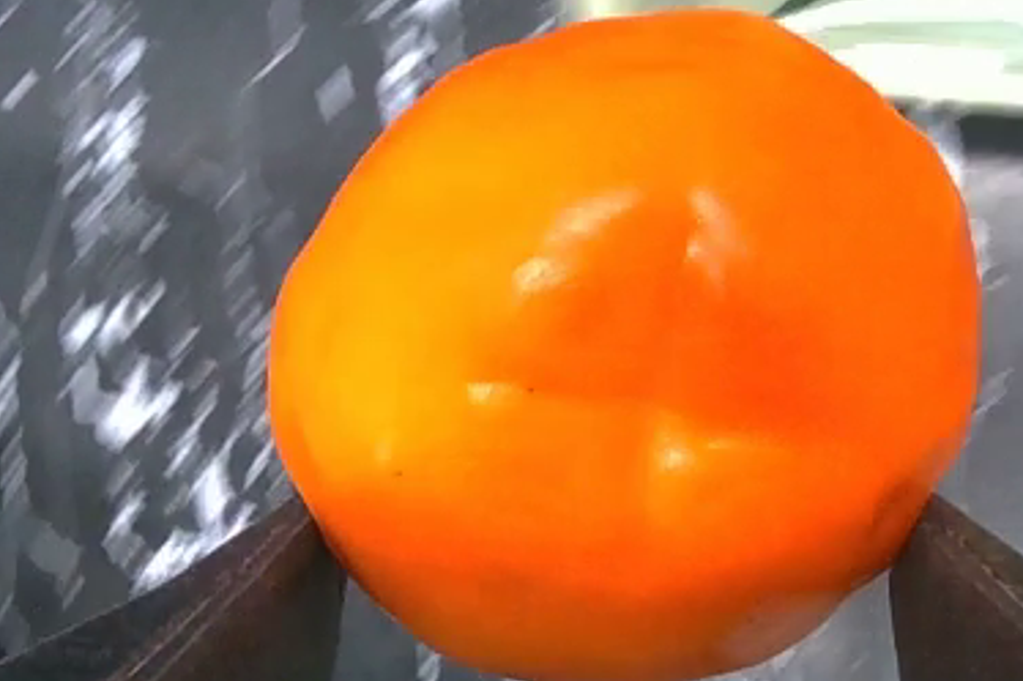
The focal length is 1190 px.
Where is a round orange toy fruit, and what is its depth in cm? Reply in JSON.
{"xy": [627, 321], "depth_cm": 11.1}
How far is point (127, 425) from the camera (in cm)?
36.2
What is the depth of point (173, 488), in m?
0.362
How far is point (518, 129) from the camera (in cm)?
11.5
